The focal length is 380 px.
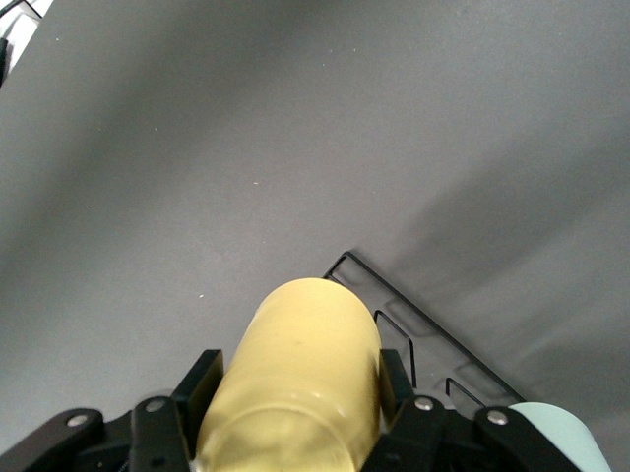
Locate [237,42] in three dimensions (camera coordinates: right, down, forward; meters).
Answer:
(-0.069, -0.169, 0.328)

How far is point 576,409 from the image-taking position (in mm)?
330

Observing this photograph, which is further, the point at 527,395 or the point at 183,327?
the point at 183,327

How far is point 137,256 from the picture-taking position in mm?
391

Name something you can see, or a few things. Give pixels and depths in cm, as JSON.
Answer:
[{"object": "rack", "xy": [413, 328], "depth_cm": 34.5}, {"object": "yellow cup", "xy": [304, 374], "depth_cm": 12.9}]

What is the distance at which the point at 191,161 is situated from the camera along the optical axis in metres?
0.358

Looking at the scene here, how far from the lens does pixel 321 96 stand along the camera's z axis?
322 millimetres

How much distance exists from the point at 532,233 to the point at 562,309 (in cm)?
7.0

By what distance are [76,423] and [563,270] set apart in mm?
339

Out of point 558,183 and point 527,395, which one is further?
point 527,395

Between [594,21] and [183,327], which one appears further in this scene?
[183,327]

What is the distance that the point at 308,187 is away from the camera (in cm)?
34.0

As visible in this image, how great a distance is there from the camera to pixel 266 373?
12.9 cm

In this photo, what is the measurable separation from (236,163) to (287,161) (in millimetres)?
49

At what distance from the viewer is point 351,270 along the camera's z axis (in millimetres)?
347

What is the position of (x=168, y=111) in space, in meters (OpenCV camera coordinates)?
(-0.139, -0.118, 0.353)

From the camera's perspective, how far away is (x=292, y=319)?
0.534 ft

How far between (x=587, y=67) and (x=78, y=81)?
0.441 meters
